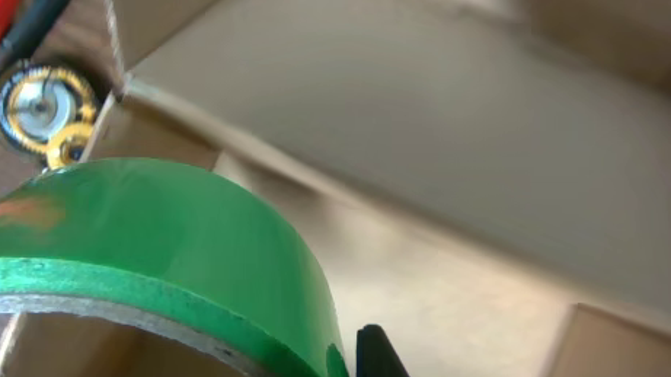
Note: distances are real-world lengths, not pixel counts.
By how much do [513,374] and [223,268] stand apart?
19.7cm

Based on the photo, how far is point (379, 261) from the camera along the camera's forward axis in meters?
0.223

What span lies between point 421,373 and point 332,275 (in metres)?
0.062

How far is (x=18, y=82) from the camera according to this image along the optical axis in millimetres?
217

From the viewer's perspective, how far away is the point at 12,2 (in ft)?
0.655

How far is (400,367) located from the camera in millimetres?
73

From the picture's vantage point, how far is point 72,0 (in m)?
0.233

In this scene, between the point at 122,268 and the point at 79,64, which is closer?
the point at 122,268

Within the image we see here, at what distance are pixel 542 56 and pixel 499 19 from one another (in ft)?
0.088

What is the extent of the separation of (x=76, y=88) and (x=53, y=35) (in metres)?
0.036

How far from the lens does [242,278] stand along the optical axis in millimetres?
68

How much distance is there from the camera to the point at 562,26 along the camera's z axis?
217mm

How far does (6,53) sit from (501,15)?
0.228 m

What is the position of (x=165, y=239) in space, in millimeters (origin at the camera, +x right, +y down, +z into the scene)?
(-24, 7, 67)

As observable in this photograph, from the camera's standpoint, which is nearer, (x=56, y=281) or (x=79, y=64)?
(x=56, y=281)

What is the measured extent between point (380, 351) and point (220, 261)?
0.031 meters

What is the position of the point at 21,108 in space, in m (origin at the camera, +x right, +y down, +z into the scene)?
(-0.144, -0.037, 0.216)

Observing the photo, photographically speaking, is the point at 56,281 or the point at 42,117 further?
the point at 42,117

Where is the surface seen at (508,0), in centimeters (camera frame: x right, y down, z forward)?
(8.0, -8.7, 21.6)

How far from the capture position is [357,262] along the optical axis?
22.3 cm

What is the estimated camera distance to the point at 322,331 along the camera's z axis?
3.08 inches
